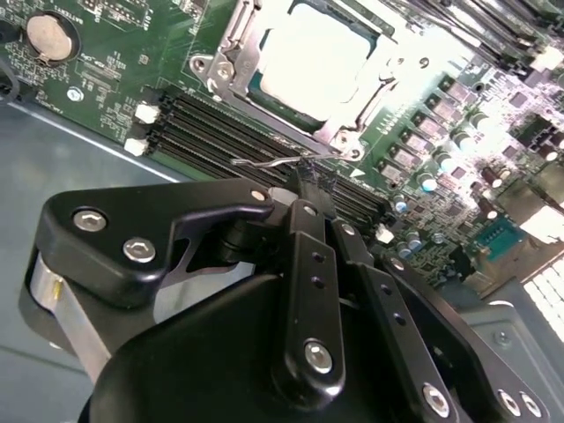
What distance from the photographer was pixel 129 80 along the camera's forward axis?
0.583ft

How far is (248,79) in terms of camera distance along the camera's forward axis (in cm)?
16.8

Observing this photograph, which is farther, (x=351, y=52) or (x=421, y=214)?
(x=421, y=214)

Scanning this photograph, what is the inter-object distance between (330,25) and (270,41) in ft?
0.089

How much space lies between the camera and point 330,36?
15.5 centimetres

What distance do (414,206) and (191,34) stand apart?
15.5 centimetres

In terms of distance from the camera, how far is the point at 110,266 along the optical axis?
6.6 cm

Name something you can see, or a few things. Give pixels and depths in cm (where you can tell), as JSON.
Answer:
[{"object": "cpu cover", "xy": [232, 40], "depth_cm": 15.9}, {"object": "thin wire locking lever", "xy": [263, 165]}]

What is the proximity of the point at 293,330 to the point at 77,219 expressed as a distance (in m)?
0.049

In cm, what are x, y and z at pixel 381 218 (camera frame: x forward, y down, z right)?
(20.4, 0.5, 5.9)

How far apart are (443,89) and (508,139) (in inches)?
1.99

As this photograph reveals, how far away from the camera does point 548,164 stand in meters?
0.193

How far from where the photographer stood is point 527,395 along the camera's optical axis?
0.267ft

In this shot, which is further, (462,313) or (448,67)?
(462,313)

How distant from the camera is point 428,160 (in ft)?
0.644

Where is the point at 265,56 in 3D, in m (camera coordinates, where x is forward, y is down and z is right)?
(0.162, -0.071, -0.007)

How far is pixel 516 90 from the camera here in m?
0.172

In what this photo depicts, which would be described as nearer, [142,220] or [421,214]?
[142,220]
